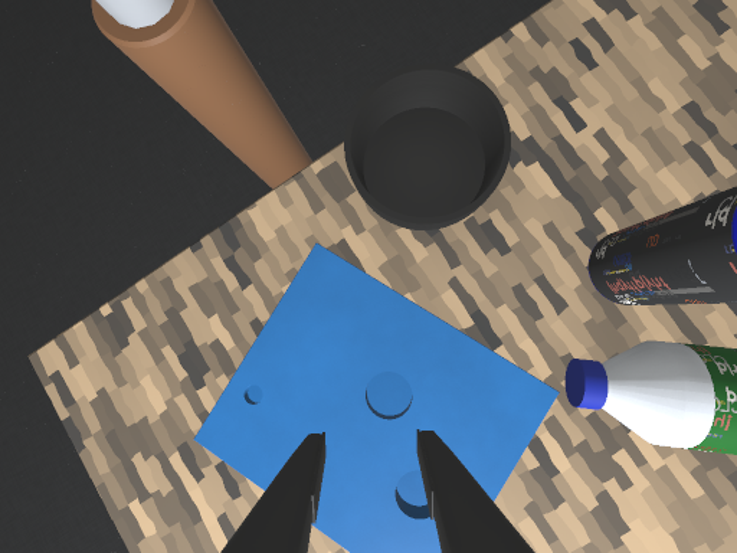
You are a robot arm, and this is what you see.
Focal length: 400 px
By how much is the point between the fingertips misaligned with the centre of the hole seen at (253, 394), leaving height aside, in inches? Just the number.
3.6
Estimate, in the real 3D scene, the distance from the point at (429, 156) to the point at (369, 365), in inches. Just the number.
6.3
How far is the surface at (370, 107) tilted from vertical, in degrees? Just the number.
4
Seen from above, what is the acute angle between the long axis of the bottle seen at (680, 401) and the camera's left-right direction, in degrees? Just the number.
6
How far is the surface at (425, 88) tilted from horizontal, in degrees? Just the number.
85
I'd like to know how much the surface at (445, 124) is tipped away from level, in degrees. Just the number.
0
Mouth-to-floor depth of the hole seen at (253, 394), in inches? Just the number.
0.3
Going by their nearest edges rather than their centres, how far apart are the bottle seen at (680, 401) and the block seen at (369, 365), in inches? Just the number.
0.2
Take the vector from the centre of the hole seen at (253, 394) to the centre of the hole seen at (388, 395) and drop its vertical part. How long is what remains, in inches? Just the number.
3.8
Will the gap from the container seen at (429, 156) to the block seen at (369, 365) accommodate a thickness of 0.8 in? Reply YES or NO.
YES
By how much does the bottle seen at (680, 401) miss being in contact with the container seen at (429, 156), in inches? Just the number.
4.5
